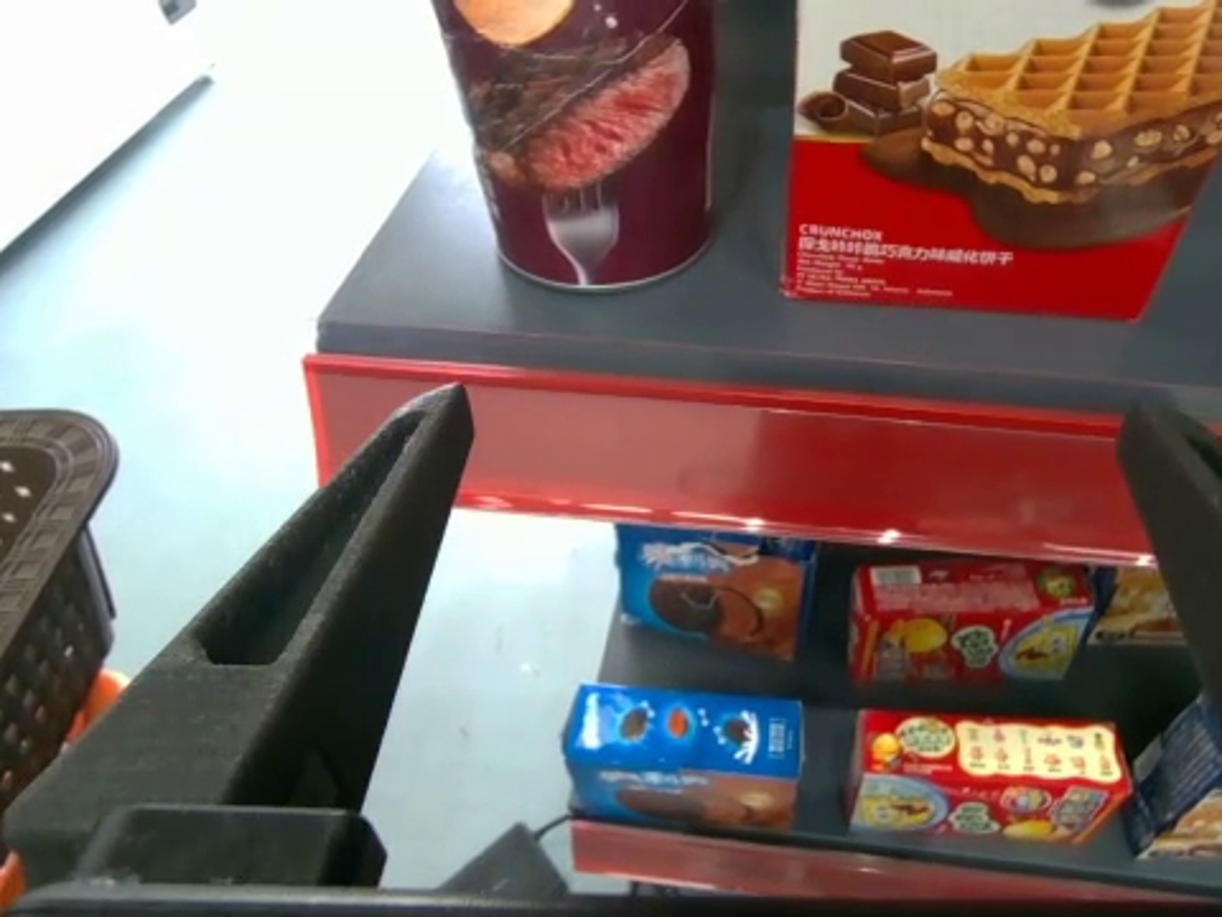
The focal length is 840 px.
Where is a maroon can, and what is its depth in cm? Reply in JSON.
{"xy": [584, 72], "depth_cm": 19.3}
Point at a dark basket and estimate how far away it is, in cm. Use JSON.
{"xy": [11, 469], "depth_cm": 28.2}
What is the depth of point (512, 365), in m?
0.22
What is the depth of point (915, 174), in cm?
19.8
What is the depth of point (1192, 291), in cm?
23.2
